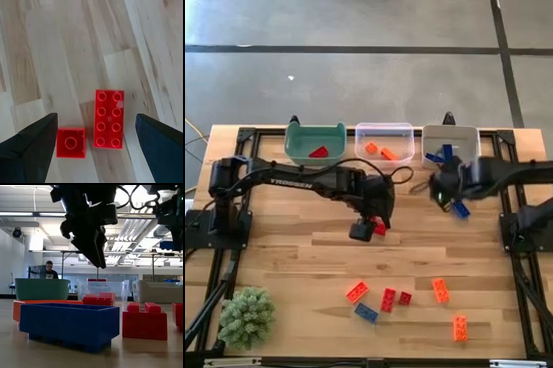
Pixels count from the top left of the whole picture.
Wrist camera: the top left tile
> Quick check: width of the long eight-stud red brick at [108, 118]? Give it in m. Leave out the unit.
0.031
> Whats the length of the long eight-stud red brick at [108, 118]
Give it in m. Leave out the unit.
0.063
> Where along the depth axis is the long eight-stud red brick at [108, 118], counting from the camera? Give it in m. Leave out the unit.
0.177
